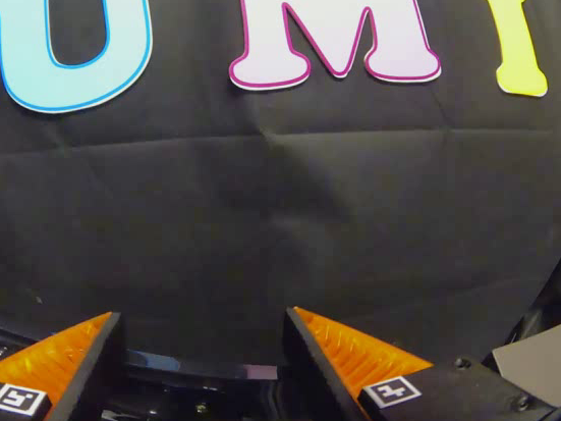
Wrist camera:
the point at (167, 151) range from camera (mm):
451
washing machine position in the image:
No washing machine in view
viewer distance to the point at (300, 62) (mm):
434
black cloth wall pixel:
(204, 207)
